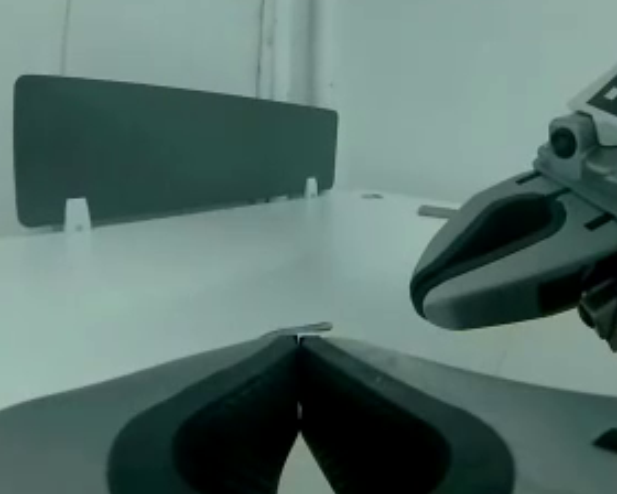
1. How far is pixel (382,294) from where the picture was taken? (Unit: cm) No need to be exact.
39 centimeters
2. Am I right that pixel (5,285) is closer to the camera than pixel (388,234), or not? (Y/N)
Y
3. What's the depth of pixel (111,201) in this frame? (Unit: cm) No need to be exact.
53 centimeters
